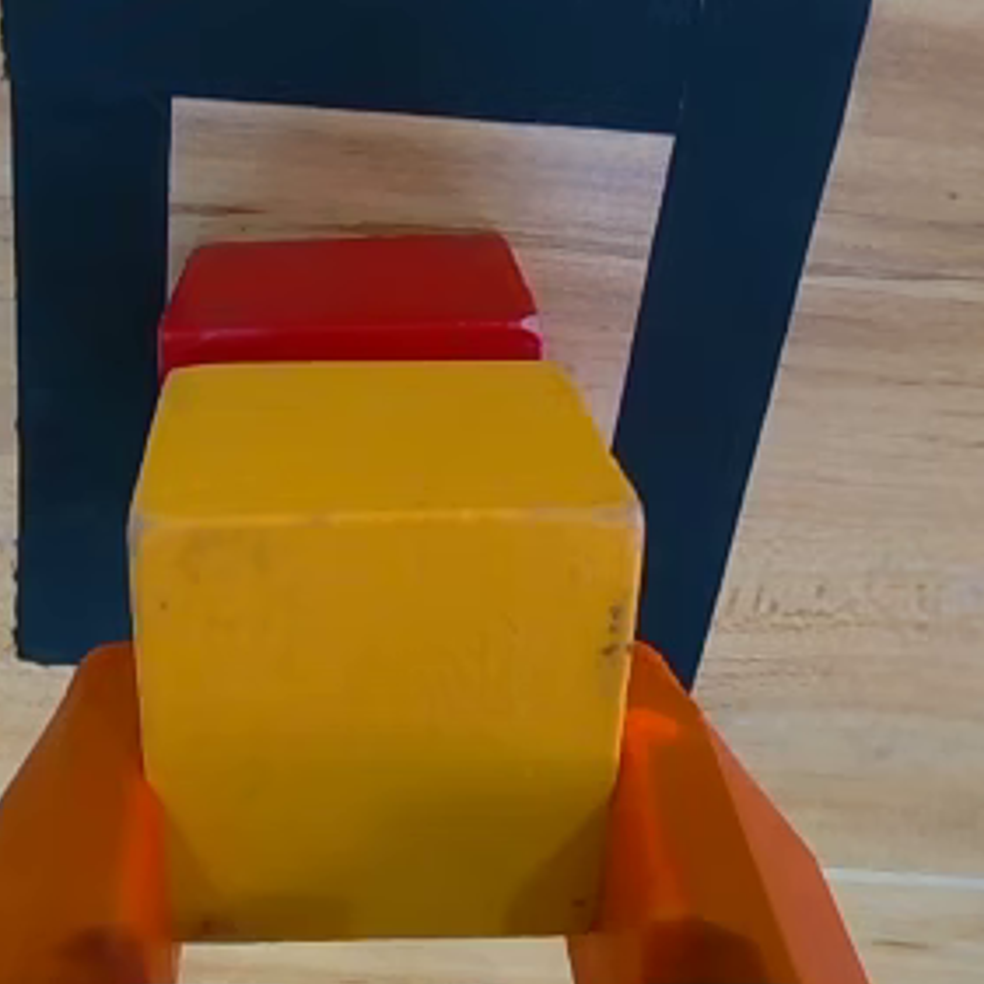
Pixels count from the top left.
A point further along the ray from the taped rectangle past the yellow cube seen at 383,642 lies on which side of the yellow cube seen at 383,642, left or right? right
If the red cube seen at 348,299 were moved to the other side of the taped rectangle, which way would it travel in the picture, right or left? left
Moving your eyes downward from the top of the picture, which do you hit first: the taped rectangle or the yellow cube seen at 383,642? the taped rectangle
